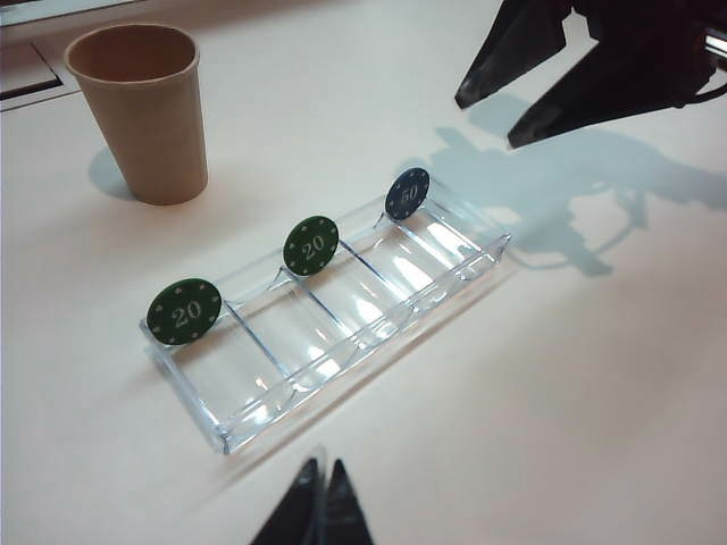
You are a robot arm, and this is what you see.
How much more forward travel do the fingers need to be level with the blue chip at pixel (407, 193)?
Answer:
26.5 centimetres.
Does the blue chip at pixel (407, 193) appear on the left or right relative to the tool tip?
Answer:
It's right for the blue chip at pixel (407, 193).
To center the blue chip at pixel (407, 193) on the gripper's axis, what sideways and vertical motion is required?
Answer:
Move 3.0 centimetres right and 4.1 centimetres down.
